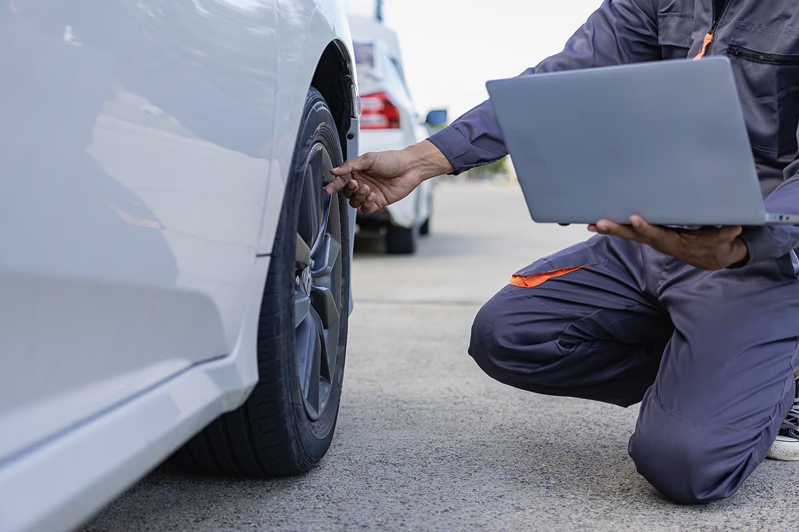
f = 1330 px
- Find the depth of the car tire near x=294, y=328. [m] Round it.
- 1.91 meters
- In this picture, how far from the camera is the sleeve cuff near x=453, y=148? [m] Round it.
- 2.33 meters
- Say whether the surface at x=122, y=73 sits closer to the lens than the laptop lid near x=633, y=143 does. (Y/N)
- Y
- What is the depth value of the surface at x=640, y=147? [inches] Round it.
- 71 inches
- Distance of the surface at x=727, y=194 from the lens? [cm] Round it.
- 179 centimeters
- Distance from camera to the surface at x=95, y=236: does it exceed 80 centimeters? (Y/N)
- Y
